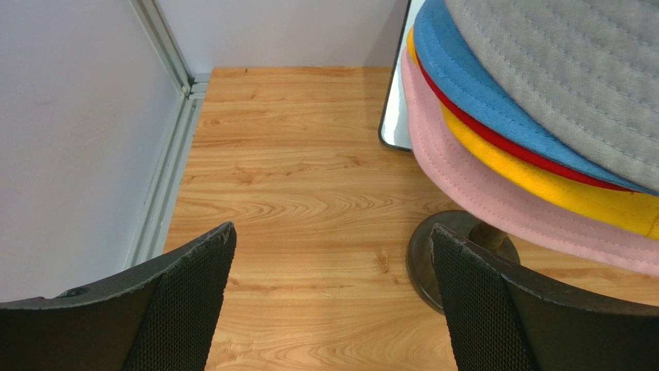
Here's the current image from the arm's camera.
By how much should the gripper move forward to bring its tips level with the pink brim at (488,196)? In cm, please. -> ~3.9cm.
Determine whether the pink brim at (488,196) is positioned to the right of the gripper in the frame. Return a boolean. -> True
